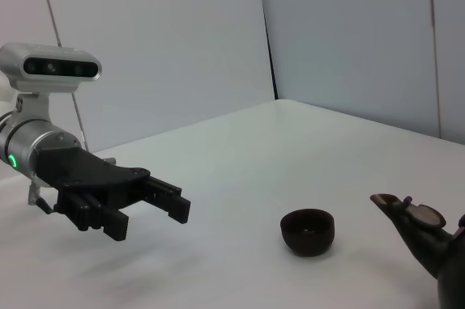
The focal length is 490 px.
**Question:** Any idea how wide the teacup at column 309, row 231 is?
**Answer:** Around 4.8 cm.

